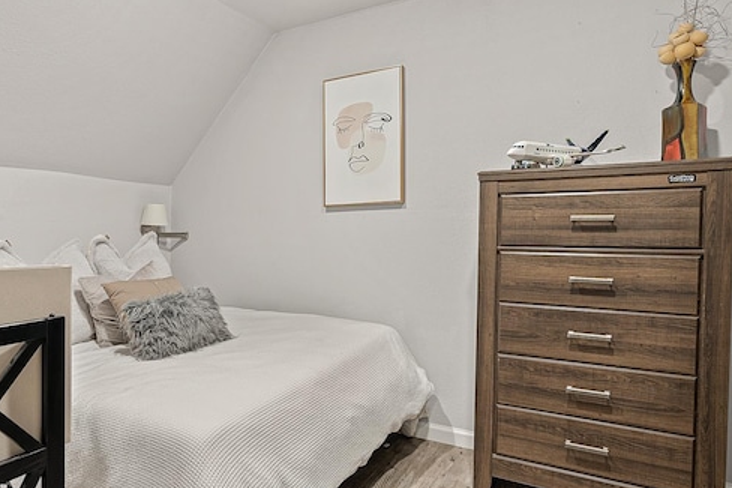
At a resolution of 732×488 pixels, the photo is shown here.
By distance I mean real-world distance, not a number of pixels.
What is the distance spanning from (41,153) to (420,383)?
8.10 feet

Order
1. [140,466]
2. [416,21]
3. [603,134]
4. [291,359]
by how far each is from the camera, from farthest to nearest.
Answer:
[416,21] > [603,134] > [291,359] > [140,466]

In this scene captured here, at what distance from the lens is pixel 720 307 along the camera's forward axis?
6.02 ft

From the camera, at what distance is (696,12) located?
224cm

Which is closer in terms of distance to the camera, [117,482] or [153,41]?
[117,482]

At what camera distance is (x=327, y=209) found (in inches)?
122

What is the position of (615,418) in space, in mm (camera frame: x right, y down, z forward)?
(952, 664, 1987)

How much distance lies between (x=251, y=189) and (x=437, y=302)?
1.48 metres

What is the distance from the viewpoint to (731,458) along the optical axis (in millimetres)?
2222

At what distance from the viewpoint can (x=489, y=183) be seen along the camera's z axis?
2.17m

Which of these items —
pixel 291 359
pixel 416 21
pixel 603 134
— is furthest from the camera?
pixel 416 21

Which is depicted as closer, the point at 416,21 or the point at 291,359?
the point at 291,359

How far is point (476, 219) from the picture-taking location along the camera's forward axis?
269 cm

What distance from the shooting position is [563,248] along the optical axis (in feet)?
6.76

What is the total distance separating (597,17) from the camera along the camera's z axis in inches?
95.0

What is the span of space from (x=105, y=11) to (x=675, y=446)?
3.11 m

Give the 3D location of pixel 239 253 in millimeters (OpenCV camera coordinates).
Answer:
(-877, 60, 3429)

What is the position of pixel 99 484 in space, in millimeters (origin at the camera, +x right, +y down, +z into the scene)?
(-756, 680, 1410)

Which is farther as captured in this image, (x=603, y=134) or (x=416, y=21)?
(x=416, y=21)

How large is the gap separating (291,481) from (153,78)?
2.42m

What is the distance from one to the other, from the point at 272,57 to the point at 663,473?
3.02 meters

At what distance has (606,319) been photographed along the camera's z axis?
1.99m

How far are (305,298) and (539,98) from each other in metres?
1.77
